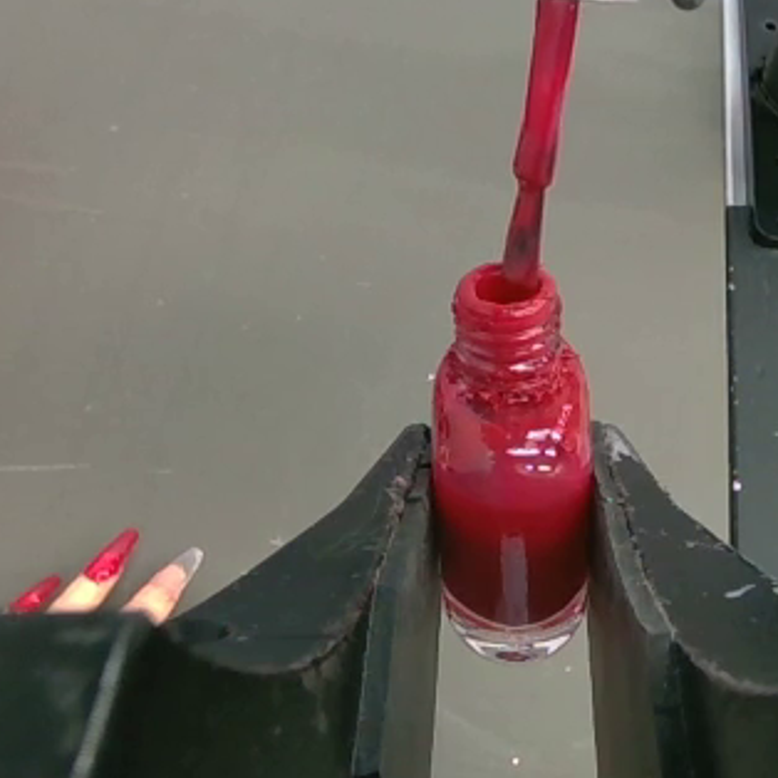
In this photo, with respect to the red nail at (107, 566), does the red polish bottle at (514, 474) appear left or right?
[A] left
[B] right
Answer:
B
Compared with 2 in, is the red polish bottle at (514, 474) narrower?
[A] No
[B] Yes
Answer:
B
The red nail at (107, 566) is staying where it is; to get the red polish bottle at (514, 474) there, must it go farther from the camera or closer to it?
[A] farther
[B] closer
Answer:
A
